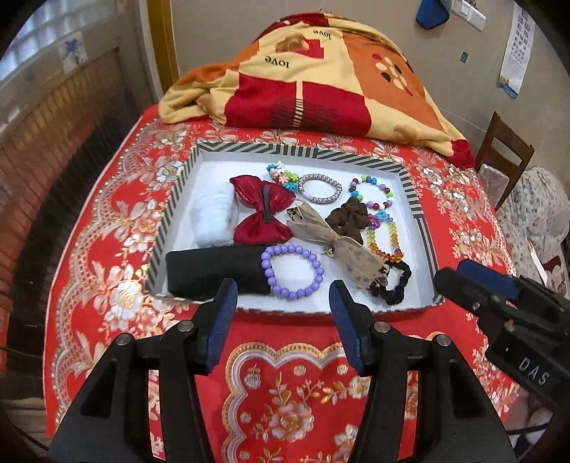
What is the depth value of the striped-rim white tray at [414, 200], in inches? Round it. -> Roughly 11 inches.
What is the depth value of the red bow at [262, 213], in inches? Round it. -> Roughly 10 inches.
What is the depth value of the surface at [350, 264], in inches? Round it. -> Roughly 9 inches.
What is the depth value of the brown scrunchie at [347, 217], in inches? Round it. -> Roughly 10 inches.
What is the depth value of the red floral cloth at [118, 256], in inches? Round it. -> Roughly 9 inches.
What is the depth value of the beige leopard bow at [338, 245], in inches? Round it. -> Roughly 9 inches.
